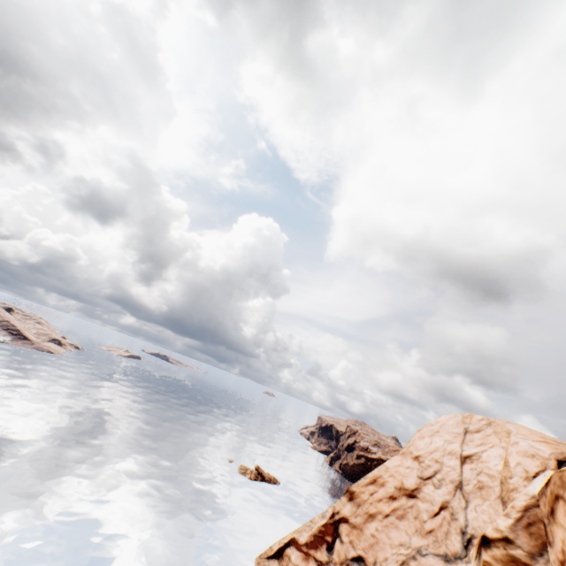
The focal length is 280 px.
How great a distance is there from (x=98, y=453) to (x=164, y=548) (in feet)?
82.5

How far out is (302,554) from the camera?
36562 millimetres

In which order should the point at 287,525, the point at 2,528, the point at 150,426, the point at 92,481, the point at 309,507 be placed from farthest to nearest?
the point at 150,426 → the point at 309,507 → the point at 287,525 → the point at 92,481 → the point at 2,528

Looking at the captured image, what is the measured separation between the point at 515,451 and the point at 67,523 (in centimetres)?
4955

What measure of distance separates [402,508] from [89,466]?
4747 centimetres

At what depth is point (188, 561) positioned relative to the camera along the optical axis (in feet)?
110

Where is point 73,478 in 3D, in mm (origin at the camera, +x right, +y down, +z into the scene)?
(-30302, 28252, 41000)

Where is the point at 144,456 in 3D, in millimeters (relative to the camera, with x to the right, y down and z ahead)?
(-27281, 34253, 55781)

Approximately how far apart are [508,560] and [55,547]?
39.6 metres

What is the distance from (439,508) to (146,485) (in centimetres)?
4321

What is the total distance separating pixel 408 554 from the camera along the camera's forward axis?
31.8 meters

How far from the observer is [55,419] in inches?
2269

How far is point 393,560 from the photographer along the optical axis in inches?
1280

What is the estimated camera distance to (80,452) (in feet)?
160

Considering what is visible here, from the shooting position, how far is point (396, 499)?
3869 cm

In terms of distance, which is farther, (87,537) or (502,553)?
(87,537)

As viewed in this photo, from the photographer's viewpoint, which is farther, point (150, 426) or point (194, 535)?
point (150, 426)

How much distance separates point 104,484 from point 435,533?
4506 centimetres

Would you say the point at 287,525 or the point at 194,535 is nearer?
the point at 194,535

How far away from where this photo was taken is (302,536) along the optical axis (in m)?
38.4

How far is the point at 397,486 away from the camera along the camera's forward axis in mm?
39781

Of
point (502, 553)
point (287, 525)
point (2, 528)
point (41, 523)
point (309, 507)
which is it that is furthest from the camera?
point (309, 507)

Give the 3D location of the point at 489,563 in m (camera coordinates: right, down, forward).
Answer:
(10.24, 13.92, 14.03)
